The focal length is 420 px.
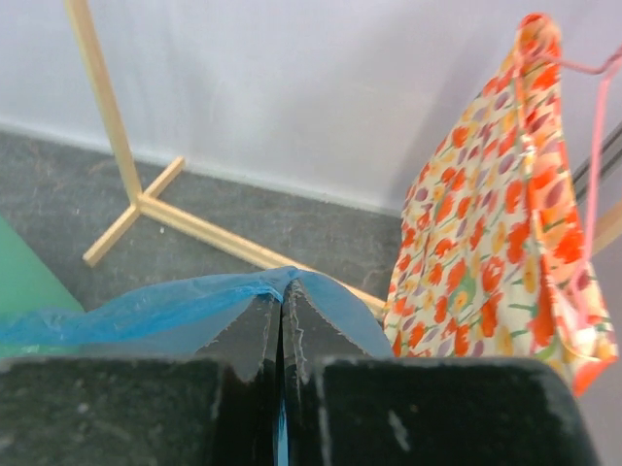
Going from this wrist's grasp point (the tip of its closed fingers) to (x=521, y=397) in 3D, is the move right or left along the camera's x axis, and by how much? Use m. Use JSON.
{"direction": "right", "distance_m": 0.026}

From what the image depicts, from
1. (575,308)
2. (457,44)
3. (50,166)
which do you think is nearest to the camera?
(575,308)

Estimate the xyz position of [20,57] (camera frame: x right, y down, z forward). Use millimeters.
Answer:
(-512, -310, 707)

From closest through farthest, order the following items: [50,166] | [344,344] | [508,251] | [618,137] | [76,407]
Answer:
[76,407] < [344,344] < [508,251] < [618,137] < [50,166]

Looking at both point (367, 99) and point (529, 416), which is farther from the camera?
point (367, 99)

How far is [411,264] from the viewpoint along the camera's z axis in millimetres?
635

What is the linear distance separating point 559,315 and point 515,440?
277mm

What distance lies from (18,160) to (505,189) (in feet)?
2.755

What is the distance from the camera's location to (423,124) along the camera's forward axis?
68.7 centimetres

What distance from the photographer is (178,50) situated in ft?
2.140

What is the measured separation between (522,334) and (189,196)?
2.034ft

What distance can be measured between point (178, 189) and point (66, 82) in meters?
0.276

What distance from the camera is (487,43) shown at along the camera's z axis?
22.61 inches

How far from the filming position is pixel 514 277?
1.093 feet

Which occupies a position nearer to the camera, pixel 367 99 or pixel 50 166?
pixel 367 99

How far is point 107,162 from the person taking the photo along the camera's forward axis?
80.0 cm

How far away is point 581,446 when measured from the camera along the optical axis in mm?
30

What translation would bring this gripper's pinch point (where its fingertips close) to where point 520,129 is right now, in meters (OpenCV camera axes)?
(0.194, -0.108, 0.230)

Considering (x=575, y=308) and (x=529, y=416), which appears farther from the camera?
(x=575, y=308)

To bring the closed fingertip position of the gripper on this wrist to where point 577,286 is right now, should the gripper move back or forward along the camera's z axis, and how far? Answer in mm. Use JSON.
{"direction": "forward", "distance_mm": 130}

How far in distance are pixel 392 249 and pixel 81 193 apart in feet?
1.894

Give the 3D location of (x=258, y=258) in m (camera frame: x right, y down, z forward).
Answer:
(-0.088, 0.043, 0.691)

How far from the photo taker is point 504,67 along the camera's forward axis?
49.0 centimetres

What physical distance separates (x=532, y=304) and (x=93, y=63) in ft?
1.755

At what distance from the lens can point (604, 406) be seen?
557 millimetres

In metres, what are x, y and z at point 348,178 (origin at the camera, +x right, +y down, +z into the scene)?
(0.070, -0.104, 0.804)

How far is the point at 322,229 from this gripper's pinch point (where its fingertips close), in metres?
0.625
